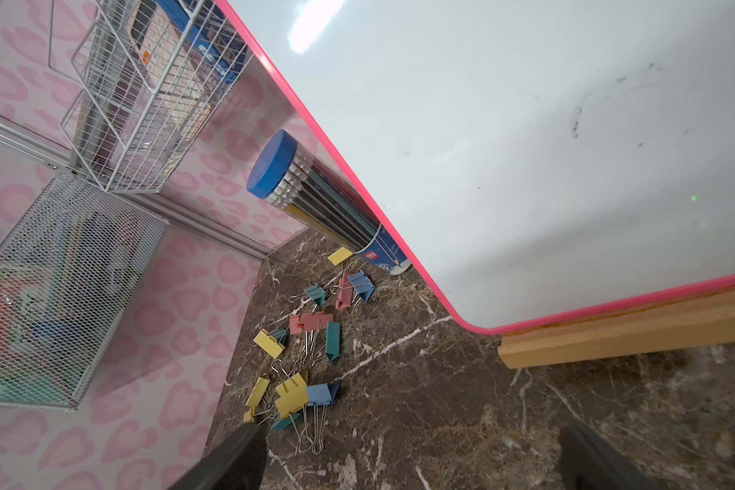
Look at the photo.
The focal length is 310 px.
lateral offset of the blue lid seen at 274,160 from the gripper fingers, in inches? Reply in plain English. The lateral shift required before the jaws line up with the blue lid seen at 274,160 is 4.9 in to the left.
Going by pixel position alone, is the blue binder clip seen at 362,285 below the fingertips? No.
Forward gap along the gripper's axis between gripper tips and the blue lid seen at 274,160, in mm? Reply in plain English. Projected onto the approach axis, the distance from the fingertips to the blue lid seen at 274,160 comes to 230 mm.
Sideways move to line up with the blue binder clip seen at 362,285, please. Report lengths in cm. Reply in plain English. Lining my fingers up with the blue binder clip seen at 362,285 takes a sideways move of 6.7 cm to the left.
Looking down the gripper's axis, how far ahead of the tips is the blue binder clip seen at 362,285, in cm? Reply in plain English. The forward distance from the fingertips along the tool axis to the blue binder clip seen at 362,285 is 32.3 cm.
